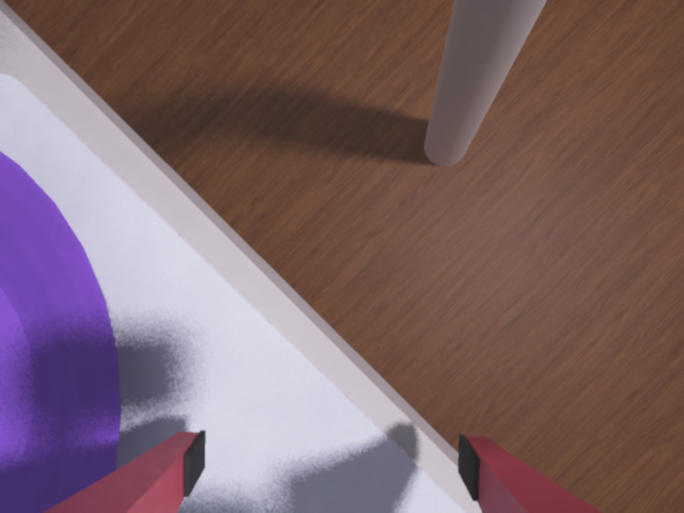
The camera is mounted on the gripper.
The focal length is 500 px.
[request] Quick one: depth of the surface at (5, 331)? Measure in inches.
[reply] 7.1 inches.
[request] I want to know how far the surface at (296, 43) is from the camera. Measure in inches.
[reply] 44.2 inches.
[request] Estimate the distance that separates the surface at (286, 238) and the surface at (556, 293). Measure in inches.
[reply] 23.0 inches.
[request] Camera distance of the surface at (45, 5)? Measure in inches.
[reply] 47.1 inches.
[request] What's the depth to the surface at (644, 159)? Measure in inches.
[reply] 40.5 inches.
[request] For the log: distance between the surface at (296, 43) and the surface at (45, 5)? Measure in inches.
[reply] 24.7 inches.
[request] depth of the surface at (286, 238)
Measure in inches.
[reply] 43.3 inches.
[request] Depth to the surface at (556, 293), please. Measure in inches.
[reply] 40.7 inches.
